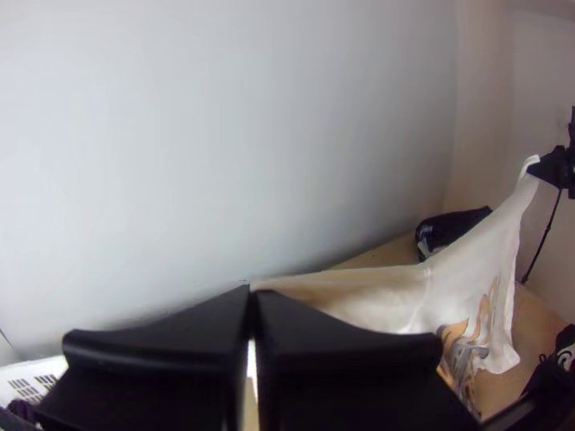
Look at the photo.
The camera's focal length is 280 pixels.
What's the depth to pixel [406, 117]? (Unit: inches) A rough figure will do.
About 32 in.
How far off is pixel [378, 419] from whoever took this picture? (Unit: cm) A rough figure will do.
About 3 cm.
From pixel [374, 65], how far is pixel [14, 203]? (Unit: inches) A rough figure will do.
About 39 in.
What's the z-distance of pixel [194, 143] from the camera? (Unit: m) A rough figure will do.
About 0.56 m.
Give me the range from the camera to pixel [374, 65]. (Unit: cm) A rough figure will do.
About 68 cm.
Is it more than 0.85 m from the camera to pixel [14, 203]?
Nope.
